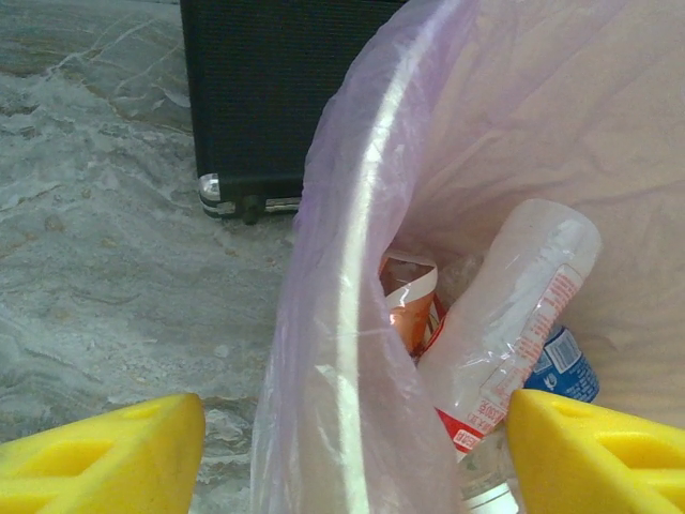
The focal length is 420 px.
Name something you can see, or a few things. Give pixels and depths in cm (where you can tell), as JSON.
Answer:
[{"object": "clear red-labelled bottle", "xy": [514, 311]}, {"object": "black box", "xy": [279, 96], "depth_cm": 34.3}]

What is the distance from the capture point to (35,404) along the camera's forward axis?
29.3 cm

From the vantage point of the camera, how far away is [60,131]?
353mm

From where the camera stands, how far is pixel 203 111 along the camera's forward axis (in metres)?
0.326

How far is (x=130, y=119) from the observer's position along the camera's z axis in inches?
14.62

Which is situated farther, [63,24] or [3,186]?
[63,24]

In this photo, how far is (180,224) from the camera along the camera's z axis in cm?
35.5

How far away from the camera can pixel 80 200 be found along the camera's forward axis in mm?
341

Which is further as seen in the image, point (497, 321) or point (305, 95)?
point (305, 95)

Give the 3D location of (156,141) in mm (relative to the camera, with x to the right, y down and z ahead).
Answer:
(-170, -103, 371)

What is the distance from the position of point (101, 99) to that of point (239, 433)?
311 mm

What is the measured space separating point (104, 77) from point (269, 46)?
0.156 metres

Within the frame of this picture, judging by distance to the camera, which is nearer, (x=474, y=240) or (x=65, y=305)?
(x=474, y=240)

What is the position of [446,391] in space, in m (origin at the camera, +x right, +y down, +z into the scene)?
(0.053, 0.071, 0.223)

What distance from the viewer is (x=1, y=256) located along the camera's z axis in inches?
12.38

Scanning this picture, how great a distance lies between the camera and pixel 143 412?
8.0 centimetres

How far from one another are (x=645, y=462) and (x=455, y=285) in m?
0.232

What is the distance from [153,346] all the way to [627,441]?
1.059ft
